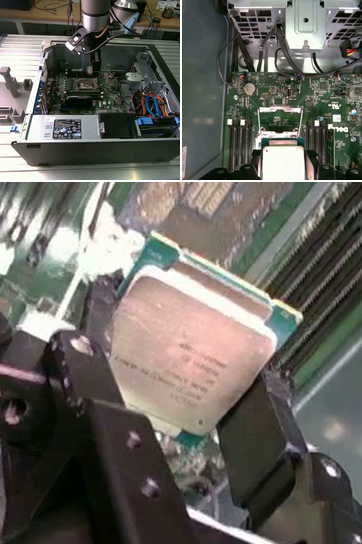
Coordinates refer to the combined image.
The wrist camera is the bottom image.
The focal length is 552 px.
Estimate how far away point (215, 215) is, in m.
0.214
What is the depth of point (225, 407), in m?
0.156
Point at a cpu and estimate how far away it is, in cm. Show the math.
Position in the image: (194, 344)
Endpoints: (117, 306), (252, 383)
Size in pixels = √((252 - 117)² + (383 - 306)²) = 155 px
Physical size ≈ 4.3 cm
Depth = focal length × physical size / size in pixels = 552 × 4.3 / 155 = 15.3 cm
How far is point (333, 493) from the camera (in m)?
0.115
